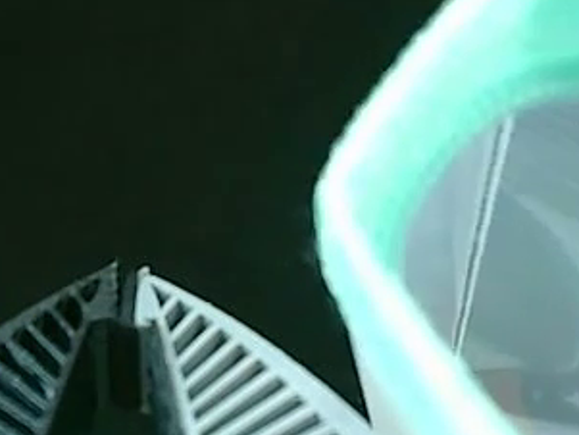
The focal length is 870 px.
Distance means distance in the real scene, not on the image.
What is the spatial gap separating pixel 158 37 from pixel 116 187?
0.065 meters

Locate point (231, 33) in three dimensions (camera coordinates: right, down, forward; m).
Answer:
(-0.022, -0.070, 0.328)

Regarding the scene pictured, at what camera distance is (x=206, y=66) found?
0.324m

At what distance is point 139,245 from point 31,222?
44 millimetres

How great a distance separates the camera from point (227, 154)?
308 millimetres

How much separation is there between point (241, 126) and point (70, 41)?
0.283 ft

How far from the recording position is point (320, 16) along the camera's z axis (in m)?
0.323

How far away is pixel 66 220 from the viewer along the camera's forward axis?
310 mm

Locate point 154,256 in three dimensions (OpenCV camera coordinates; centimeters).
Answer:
(-4.6, 1.4, 29.8)

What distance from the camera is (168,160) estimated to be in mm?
311

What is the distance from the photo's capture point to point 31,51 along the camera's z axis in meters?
0.343

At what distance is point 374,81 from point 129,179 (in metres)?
0.094

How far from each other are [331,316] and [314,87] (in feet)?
0.277

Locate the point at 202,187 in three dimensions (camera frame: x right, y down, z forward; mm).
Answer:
(-30, -10, 305)

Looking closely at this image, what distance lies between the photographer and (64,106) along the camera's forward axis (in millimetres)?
329

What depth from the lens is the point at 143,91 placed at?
1.066 ft

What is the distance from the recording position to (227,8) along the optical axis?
33.2cm
